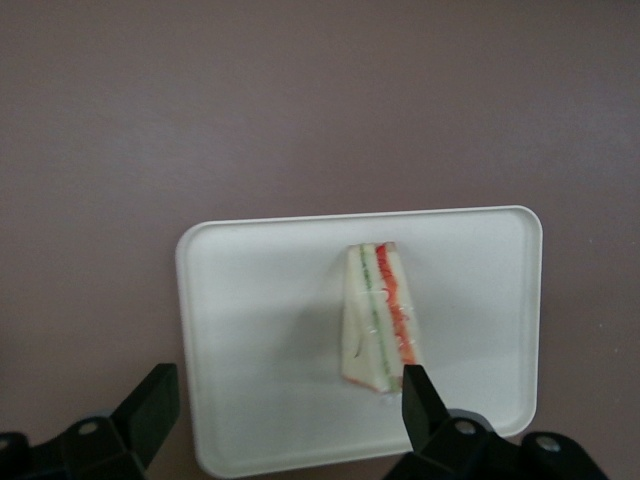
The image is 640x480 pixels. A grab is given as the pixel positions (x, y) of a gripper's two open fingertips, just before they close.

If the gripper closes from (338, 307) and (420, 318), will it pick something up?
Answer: Yes

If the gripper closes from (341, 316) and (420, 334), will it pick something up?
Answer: Yes

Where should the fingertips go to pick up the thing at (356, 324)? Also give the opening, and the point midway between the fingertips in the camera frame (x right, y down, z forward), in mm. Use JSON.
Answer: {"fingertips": [[338, 312], [424, 331]], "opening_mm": 90, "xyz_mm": [58, 74, 375]}

